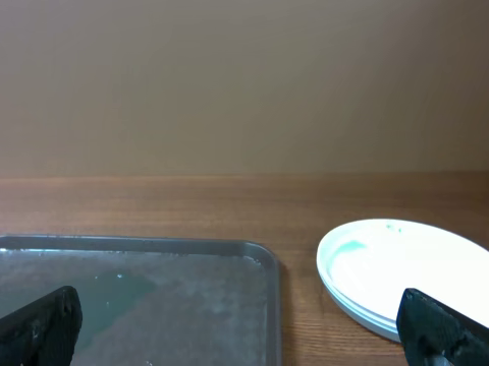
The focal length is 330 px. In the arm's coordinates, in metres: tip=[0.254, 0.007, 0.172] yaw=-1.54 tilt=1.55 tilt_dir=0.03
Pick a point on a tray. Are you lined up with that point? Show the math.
Tray: pixel (179, 299)
Where the gripper would land, going straight down: below the image
Gap right in the image ~ -0.069 m
Gap up in the image ~ 0.187 m
Image right, in the arm's axes = (cos(yaw), sin(yaw)) = (cos(-1.54), sin(-1.54)) = (0.031, -1.000)
Image up, in the arm's axes = (-sin(yaw), cos(yaw)) = (1.000, 0.031)
Move = gap right * image right + gap up * image up = -0.069 * (0.031, -1.000) + 0.187 * (1.000, 0.031) = (0.185, 0.075) m
Goal = tip + move = (0.254, 0.007) + (0.185, 0.075) = (0.439, 0.082) m
Distance to move = sqrt(0.185**2 + 0.075**2) = 0.200 m
Lined up (within 0.02 m)? 0.200 >= 0.02, so no
